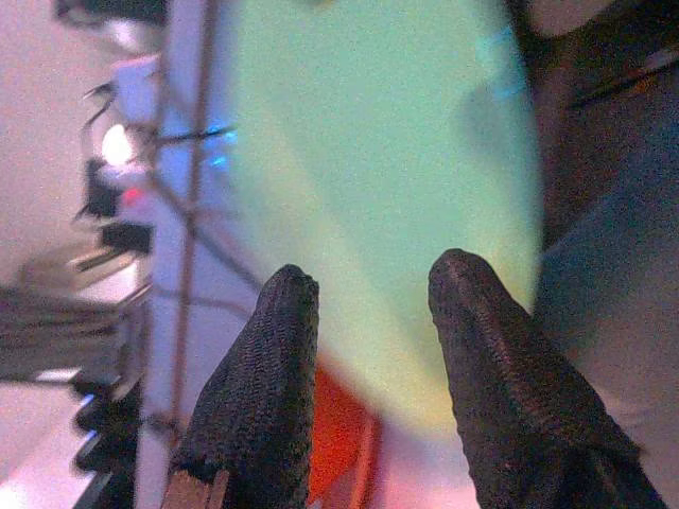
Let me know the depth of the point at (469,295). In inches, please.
~3.1 inches
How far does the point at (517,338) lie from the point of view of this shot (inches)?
~2.7 inches
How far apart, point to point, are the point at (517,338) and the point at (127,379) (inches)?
~20.9 inches
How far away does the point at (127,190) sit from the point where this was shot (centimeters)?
~49.9 centimeters
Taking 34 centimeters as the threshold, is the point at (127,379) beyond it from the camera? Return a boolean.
true
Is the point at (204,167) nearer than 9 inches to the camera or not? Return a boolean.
false
